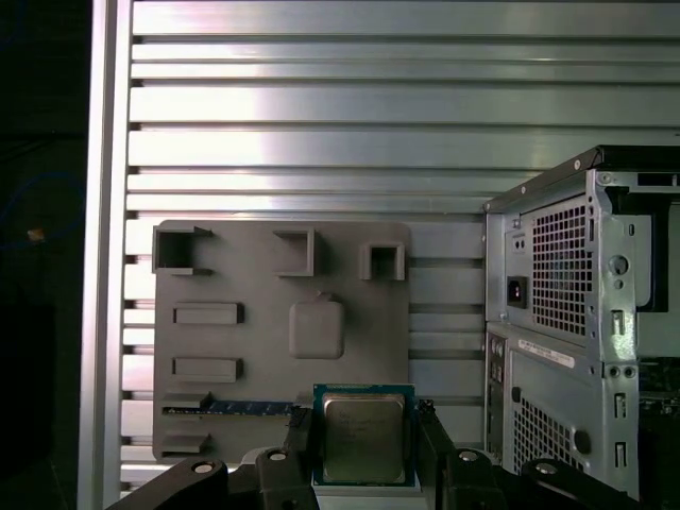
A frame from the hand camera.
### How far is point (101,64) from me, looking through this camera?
0.378 m

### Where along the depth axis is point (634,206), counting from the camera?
0.197 m

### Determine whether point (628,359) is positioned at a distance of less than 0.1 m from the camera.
No

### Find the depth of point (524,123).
0.369 m

